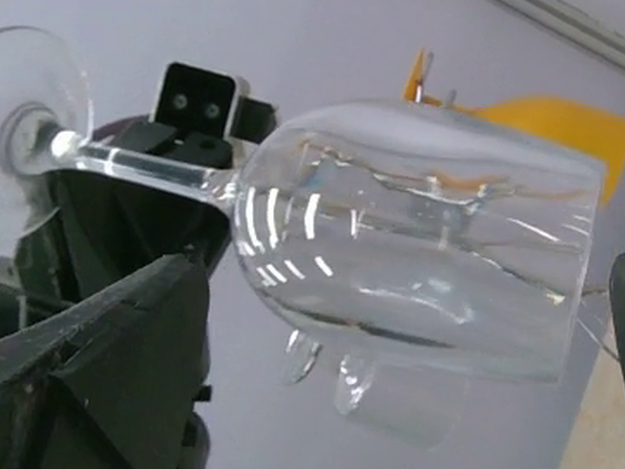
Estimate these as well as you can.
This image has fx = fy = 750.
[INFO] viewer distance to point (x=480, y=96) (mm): 865
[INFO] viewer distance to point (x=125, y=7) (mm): 823
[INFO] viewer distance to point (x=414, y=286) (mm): 182
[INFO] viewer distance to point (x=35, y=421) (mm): 91
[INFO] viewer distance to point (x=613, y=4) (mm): 810
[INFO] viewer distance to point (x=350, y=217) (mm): 187
